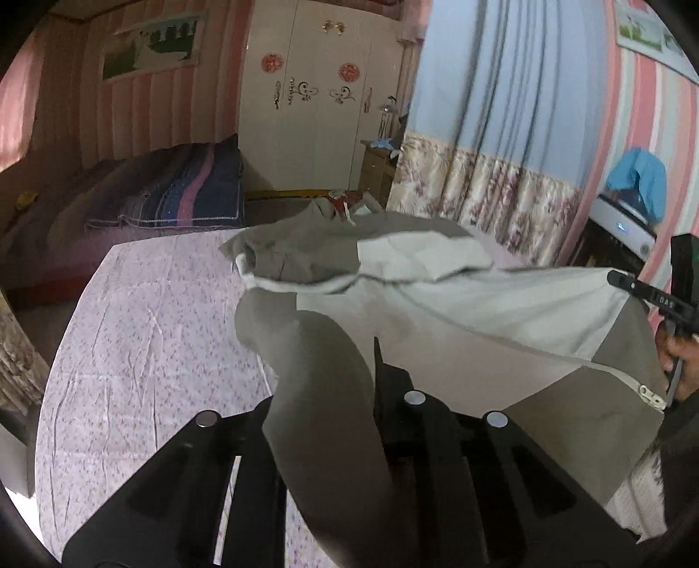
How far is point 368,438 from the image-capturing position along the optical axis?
0.200 ft

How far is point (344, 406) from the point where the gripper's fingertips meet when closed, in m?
0.063

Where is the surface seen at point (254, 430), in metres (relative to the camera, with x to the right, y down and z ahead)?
(-0.026, 0.041, 0.063)

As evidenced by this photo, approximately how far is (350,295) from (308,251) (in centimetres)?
9.8

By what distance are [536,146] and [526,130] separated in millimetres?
67

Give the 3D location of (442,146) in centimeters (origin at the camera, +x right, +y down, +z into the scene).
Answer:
(24.1, -34.6, 61.1)

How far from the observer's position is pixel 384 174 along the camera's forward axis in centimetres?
192.4

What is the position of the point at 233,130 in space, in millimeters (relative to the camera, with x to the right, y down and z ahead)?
(-1320, -1695, 2513)

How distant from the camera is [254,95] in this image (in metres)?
1.945

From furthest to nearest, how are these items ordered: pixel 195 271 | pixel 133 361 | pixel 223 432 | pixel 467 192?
pixel 467 192 → pixel 195 271 → pixel 133 361 → pixel 223 432

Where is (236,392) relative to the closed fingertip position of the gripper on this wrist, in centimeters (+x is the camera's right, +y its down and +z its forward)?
(-12.7, 9.0, 13.4)

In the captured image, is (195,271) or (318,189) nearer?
(195,271)

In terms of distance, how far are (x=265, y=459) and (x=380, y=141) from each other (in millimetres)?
2215

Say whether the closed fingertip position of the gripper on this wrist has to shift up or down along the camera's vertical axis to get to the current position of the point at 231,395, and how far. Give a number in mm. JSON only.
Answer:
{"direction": "down", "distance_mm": 93}

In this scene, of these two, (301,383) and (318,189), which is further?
(318,189)

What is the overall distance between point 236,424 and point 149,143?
3460 mm

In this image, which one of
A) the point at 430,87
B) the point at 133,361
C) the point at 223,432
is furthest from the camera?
the point at 430,87

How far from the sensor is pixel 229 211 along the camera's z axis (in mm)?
1208

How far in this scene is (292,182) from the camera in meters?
2.621

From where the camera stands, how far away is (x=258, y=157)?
2.336m

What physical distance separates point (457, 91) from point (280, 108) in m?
2.169

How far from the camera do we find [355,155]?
266.3 cm

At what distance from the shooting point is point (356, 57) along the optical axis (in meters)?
2.005

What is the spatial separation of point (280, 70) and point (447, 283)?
8.405ft

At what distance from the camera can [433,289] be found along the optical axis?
38.9cm

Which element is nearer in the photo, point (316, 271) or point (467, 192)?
point (316, 271)

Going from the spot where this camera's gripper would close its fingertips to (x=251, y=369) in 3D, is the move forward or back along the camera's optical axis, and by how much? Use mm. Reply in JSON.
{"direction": "forward", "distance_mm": 163}
